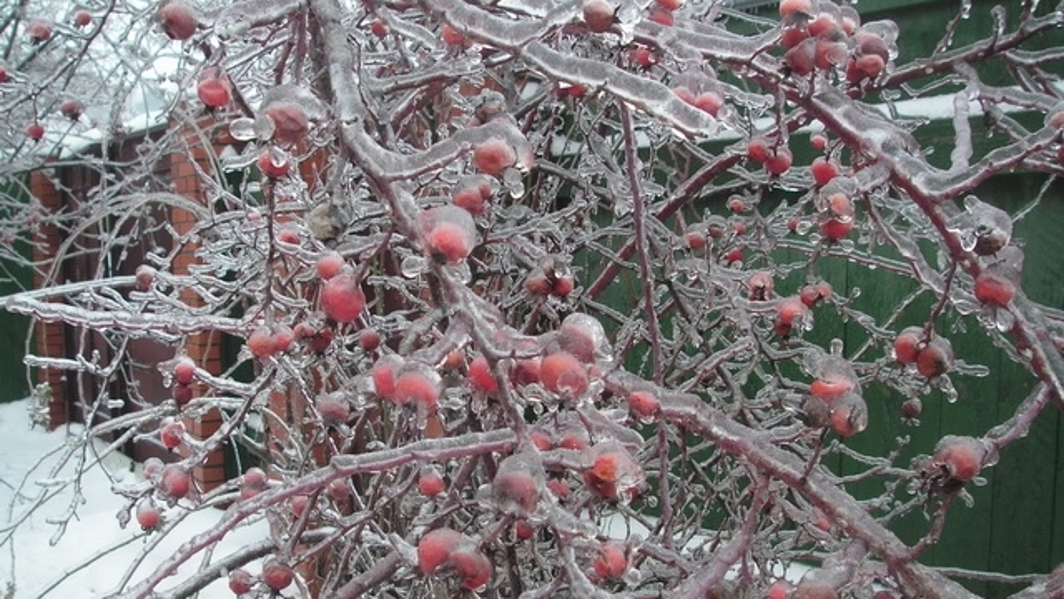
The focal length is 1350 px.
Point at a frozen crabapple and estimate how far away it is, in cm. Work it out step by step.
Pixel: (612, 471)
Opposite edges: (591, 446), (634, 496)
Size in the image = √((634 − 591)² + (496 − 446)²) = 66 px
Actual size ≈ 2.6 cm
Depth = focal length × actual size ÷ size in the image = 1350 × 2.6 ÷ 66 = 53.2 cm
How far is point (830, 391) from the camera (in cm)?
59.9
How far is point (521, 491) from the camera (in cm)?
51.1
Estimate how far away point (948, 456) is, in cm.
59.6
